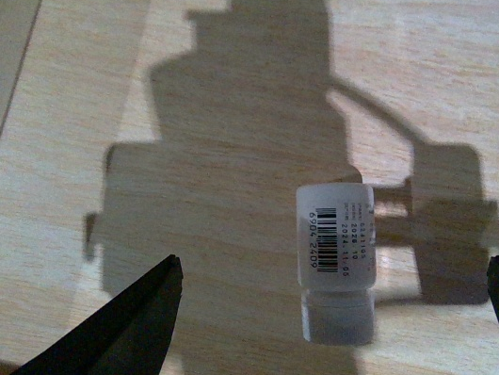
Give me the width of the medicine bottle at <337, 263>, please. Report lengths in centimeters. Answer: 2.8 cm.
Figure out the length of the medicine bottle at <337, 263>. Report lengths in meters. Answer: 0.056 m.
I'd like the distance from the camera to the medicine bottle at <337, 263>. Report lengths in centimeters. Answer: 12.9 cm.
